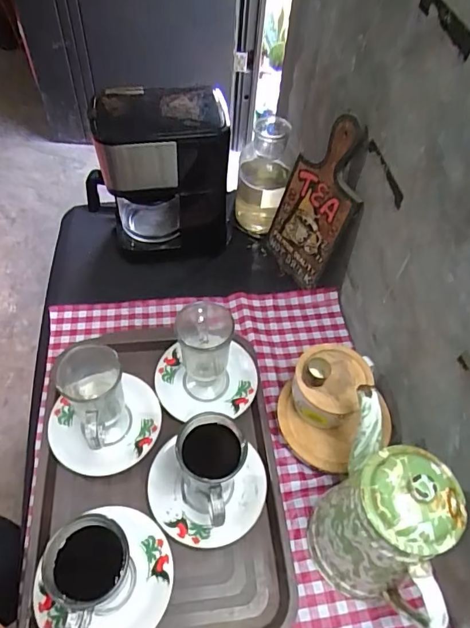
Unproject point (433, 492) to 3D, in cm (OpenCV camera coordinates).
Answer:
(17.3, 15.6, 40.0)

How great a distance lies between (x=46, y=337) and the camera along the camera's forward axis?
70.5cm

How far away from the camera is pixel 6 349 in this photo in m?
1.409

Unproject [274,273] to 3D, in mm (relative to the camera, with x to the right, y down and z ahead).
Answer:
(73, -74, 833)

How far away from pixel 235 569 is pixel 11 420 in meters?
0.992

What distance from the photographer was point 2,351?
140.7 cm

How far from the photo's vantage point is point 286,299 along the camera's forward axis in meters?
0.786

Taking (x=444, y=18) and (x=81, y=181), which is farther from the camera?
(x=81, y=181)

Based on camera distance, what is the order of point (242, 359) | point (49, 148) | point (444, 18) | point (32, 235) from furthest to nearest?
1. point (49, 148)
2. point (32, 235)
3. point (242, 359)
4. point (444, 18)

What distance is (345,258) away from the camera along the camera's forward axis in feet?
2.427

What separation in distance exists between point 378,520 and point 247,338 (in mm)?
370

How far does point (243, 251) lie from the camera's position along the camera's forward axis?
850mm

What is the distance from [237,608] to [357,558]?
15.7 cm

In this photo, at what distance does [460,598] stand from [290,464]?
23.6 cm

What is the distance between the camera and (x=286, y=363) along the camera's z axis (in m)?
0.715

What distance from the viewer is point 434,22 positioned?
1.617 feet

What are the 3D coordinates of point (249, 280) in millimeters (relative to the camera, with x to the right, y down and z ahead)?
(26, -61, 832)

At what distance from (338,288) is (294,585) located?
448 millimetres

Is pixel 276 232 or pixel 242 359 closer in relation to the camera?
pixel 242 359

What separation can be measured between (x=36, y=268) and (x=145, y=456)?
1162mm

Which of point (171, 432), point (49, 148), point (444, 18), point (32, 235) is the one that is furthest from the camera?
point (49, 148)

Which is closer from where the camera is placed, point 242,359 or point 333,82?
point 242,359

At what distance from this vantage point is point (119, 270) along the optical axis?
0.813m
